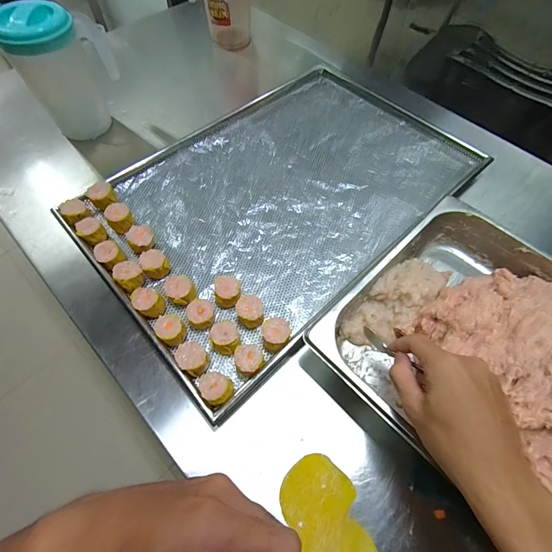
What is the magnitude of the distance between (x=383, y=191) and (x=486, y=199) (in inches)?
7.61

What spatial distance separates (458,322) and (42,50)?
73.6 cm

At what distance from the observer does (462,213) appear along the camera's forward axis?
46.6 centimetres

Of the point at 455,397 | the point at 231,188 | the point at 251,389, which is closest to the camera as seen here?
the point at 455,397

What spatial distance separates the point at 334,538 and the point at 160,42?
2176 mm

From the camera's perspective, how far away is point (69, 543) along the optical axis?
17.6 centimetres

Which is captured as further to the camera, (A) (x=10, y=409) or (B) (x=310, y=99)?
(A) (x=10, y=409)

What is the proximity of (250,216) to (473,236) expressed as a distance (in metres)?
0.346

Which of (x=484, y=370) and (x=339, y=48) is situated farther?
(x=339, y=48)

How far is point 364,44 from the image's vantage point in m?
1.397

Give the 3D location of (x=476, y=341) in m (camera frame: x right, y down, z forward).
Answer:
(0.229, 0.075, 0.365)

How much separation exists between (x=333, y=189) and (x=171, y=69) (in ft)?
5.738

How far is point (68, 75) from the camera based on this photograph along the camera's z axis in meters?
0.555

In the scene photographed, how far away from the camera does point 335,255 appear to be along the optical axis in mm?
492

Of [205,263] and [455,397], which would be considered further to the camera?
[205,263]

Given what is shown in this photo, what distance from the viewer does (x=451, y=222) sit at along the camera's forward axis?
480 mm

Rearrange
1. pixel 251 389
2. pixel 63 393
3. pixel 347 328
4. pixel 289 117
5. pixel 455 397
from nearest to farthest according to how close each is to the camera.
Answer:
pixel 455 397
pixel 251 389
pixel 347 328
pixel 289 117
pixel 63 393

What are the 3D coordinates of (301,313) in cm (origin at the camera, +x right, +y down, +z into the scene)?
(3.6, 5.2, 44.5)

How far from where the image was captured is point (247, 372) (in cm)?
37.9

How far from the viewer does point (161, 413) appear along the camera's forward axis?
390 millimetres

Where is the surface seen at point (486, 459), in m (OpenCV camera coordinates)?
(0.160, 0.139, 0.241)

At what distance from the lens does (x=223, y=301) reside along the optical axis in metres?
0.435

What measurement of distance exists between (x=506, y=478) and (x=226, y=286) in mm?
338
